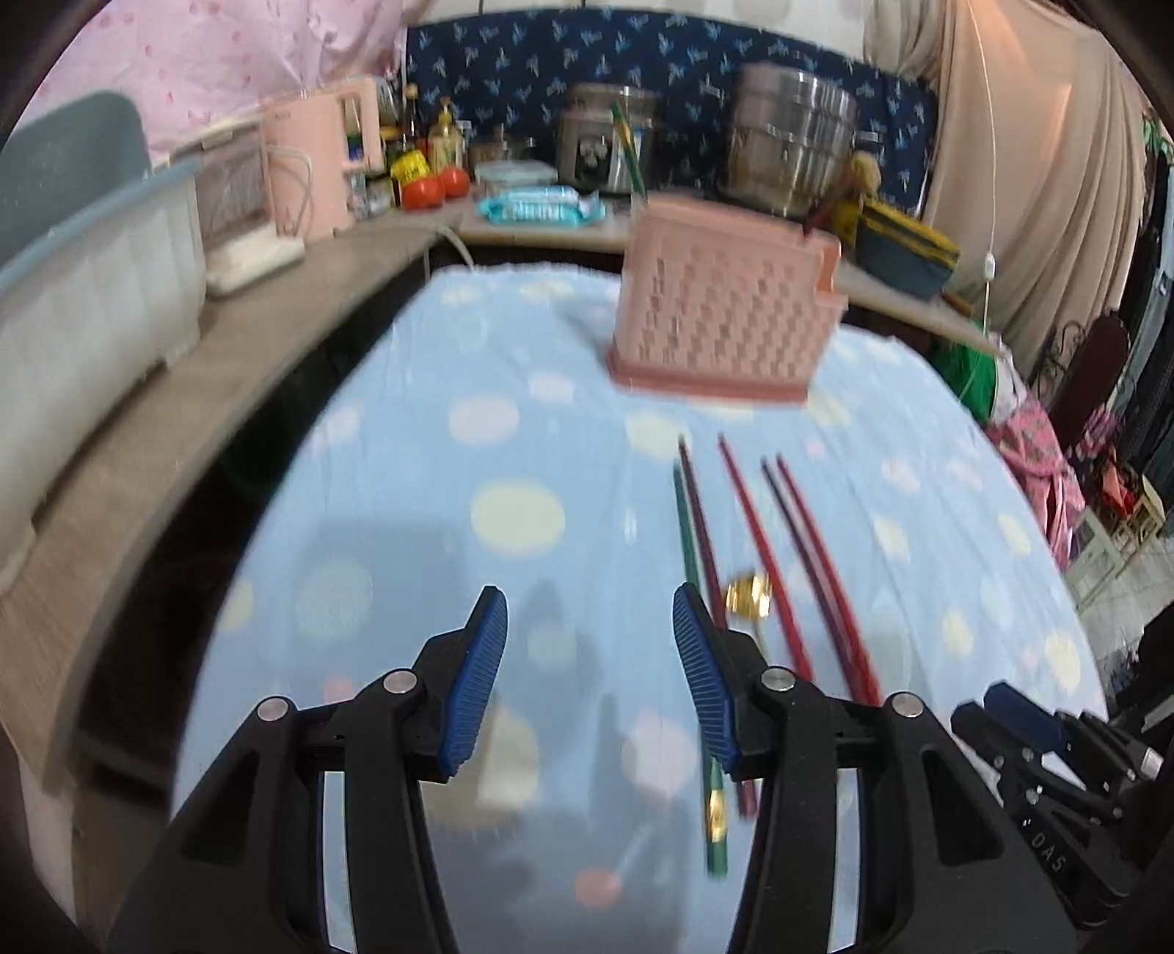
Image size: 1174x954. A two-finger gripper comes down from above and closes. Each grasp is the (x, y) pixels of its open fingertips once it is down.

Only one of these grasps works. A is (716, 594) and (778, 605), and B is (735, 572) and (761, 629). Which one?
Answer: B

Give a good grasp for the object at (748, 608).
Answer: [[737, 565], [770, 634]]

